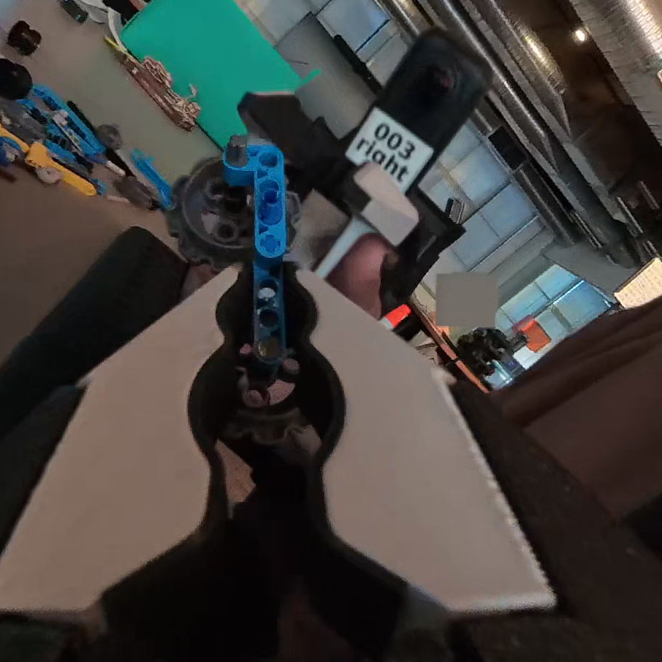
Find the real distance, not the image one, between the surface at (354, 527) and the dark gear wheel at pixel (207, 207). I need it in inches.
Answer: 4.2 inches
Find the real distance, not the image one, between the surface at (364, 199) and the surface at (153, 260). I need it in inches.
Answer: 11.9 inches
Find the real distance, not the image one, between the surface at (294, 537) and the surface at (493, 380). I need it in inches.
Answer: 153.1 inches
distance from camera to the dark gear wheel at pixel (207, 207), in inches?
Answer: 6.1 inches
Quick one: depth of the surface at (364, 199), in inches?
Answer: 7.4 inches
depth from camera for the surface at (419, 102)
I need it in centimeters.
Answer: 30.4 centimeters
